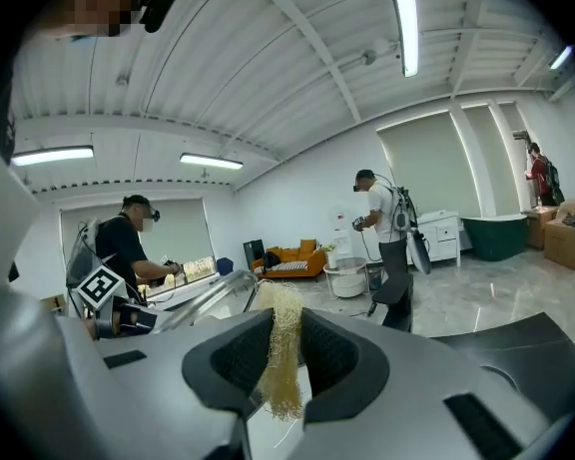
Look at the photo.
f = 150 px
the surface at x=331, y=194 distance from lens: 286.5 cm
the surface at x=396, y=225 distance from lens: 113.3 cm
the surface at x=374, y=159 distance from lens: 234.0 cm
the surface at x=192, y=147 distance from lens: 217.5 cm
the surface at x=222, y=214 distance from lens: 406.3 cm
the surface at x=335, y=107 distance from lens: 204.6 cm
